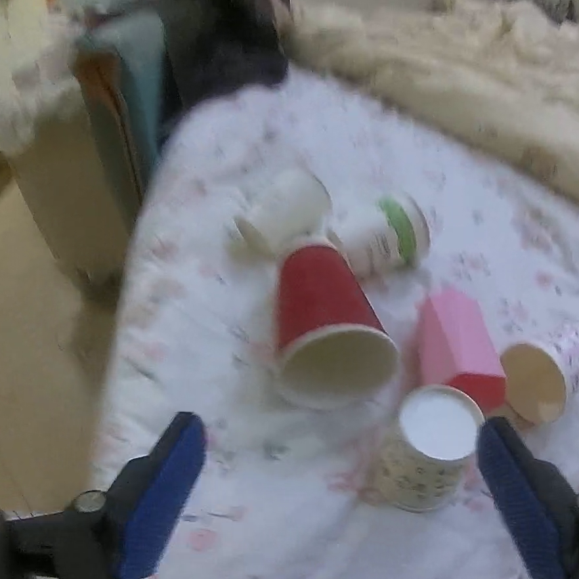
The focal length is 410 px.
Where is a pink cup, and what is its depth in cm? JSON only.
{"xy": [459, 344], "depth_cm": 28.5}
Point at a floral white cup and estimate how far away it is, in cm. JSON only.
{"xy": [555, 371], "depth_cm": 26.4}
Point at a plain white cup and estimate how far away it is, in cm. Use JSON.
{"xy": [282, 210], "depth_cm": 38.0}
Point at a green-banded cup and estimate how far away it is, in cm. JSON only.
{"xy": [387, 233], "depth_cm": 36.8}
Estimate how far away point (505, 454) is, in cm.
9.3
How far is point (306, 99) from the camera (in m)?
0.671
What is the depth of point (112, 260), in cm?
89.9
